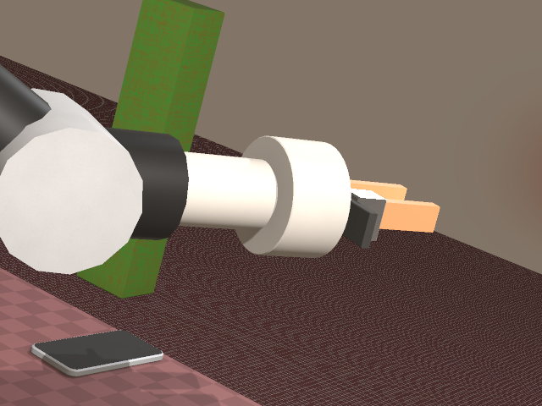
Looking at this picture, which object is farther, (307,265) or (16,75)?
(16,75)

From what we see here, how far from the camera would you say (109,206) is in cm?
66.4

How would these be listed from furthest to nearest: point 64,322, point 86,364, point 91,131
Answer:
point 64,322 > point 86,364 > point 91,131

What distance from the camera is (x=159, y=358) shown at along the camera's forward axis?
1.353 metres

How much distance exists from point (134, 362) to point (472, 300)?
139.90 inches

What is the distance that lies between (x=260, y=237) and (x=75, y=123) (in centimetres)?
15.8

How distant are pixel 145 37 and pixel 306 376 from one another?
1.079 m

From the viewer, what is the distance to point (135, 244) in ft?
12.066

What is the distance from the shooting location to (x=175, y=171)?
70.1 cm

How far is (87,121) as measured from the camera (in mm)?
668

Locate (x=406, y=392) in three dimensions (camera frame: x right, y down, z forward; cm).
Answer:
(39.2, 54.6, 359.5)

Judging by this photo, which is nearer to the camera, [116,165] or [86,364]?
[116,165]

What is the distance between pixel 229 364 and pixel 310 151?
8.924 feet

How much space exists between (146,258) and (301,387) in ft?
2.169

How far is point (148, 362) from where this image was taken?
4.397 feet

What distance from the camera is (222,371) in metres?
3.369

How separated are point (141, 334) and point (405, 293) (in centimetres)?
140.7

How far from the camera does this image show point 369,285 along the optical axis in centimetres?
457.6

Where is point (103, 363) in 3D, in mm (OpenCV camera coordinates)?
(-173, 166, 1287)

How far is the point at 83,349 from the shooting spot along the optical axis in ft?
4.292

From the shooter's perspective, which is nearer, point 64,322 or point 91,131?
point 91,131

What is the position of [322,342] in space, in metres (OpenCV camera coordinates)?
(0.157, 0.429, 3.815)

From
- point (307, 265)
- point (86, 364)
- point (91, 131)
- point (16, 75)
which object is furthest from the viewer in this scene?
point (16, 75)
